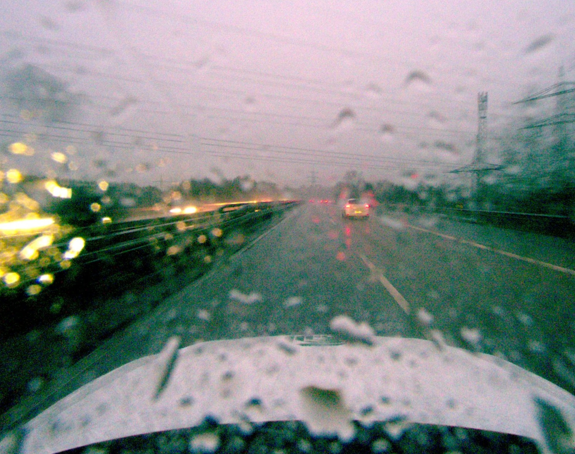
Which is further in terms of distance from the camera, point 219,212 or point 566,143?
point 566,143

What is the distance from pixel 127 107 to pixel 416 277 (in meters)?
5.61

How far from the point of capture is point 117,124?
204 inches

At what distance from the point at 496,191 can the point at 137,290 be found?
86.5 feet

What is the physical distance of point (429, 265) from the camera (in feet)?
26.8

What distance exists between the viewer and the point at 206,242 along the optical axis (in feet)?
38.5

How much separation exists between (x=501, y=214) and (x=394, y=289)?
1544 centimetres

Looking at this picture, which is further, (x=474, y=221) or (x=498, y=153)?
(x=498, y=153)

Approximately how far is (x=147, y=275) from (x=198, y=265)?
188cm

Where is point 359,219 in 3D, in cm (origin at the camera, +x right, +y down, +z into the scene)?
(492, -54, 2488)

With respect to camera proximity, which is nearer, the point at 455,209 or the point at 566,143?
the point at 566,143

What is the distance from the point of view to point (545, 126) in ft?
78.8

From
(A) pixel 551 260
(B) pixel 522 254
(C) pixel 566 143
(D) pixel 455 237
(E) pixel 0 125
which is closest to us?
(E) pixel 0 125

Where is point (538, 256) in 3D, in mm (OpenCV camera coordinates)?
(6070, 708, 8718)

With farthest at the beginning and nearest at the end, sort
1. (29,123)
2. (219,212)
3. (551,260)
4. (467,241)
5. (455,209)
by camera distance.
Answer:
(455,209)
(219,212)
(467,241)
(551,260)
(29,123)

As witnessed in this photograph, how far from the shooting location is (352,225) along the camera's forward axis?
25.0 m

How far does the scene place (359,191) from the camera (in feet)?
81.6

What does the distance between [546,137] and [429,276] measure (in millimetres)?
24009

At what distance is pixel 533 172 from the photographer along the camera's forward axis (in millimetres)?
24851

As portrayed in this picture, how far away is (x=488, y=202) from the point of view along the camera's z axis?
2631cm

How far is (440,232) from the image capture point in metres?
15.1

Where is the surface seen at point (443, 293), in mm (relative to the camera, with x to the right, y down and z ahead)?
(2560, 1054, 6025)

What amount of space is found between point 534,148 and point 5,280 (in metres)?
27.3
